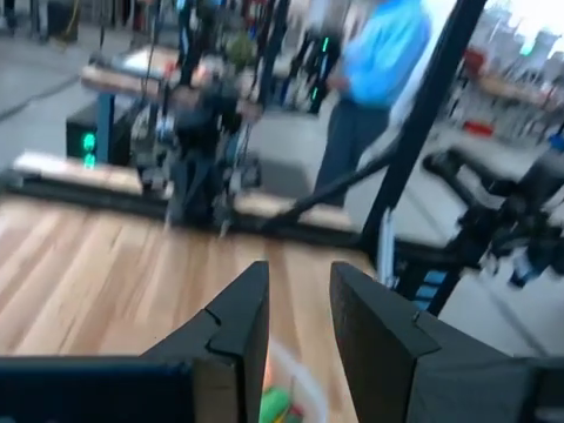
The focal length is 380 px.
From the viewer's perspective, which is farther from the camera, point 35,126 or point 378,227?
point 35,126

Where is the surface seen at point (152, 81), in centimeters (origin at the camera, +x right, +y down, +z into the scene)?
(-62.0, -61.7, 179.5)

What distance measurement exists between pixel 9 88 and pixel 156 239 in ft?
13.179

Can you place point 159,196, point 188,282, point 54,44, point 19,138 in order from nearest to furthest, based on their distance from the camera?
point 188,282, point 159,196, point 19,138, point 54,44

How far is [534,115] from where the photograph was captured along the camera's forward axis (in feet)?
16.460

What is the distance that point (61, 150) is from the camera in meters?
2.856

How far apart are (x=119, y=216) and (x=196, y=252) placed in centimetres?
17.7

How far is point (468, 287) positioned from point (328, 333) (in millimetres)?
2430

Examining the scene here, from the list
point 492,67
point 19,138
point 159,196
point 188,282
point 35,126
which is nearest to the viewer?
point 188,282

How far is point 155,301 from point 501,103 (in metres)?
5.643

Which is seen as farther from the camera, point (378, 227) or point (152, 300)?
point (378, 227)

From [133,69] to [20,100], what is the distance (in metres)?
2.333

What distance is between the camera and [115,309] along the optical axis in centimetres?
52.9

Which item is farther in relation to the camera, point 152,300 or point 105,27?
point 105,27

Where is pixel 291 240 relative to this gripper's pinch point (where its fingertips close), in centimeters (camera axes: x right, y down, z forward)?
(1.3, 4.2, 71.6)

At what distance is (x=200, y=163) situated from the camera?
1.798ft

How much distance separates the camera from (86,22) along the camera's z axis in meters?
5.088

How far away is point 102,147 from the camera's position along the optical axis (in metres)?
1.796

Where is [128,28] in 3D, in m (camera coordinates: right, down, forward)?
(-2.067, -2.456, 5.054)

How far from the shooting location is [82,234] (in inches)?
25.92

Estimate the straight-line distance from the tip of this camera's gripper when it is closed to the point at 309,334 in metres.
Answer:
0.511

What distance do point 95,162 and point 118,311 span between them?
1.523 meters

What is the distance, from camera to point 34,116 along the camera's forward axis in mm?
3284

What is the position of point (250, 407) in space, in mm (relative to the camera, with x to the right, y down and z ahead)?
(-6, 38, 73)

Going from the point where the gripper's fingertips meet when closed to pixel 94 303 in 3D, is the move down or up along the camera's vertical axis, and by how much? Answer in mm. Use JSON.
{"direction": "down", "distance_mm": 111}

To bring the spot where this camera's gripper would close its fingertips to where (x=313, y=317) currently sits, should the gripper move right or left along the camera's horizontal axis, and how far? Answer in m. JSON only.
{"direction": "right", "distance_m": 0.043}

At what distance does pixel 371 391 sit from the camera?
0.251 ft
